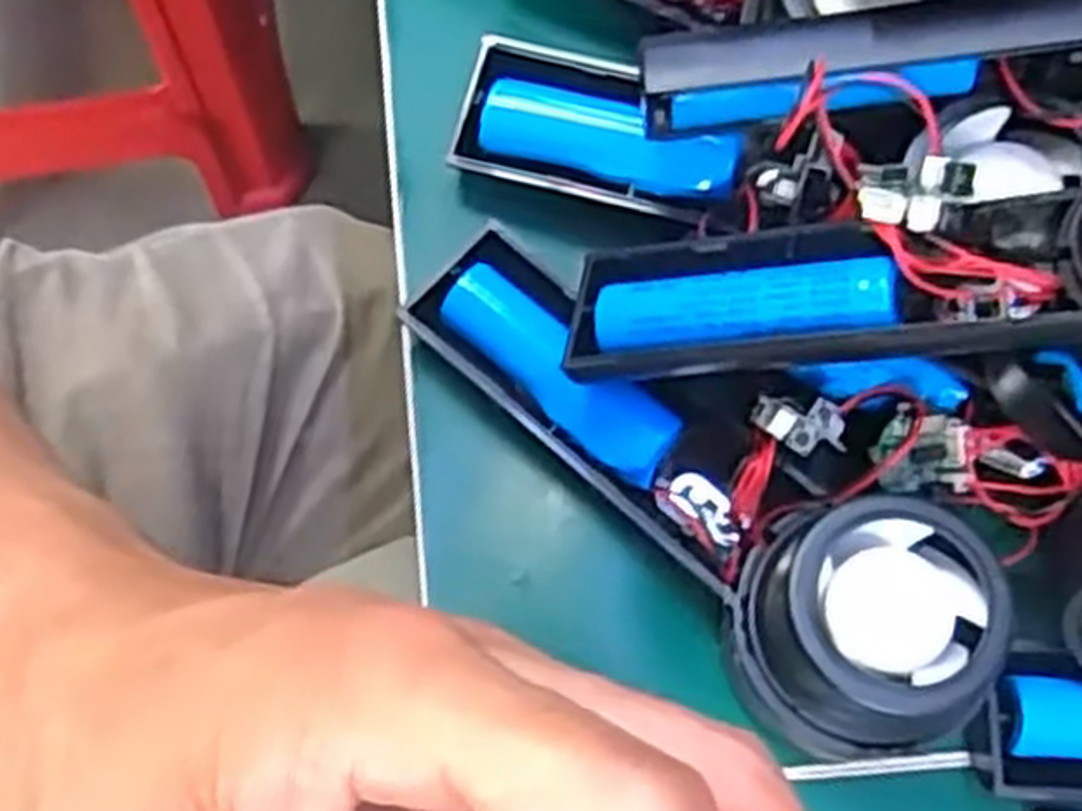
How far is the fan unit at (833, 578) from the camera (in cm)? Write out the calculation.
Opposite edges: (411, 332), (995, 690)
True span ≈ 16.2 cm
Apparent span = √((995 - 411)² + (690 - 332)²) = 685 px
Focal length ≈ 1270 px
Depth = focal length × true span / apparent span = 1270 × 16.2 / 685 = 30.0 cm
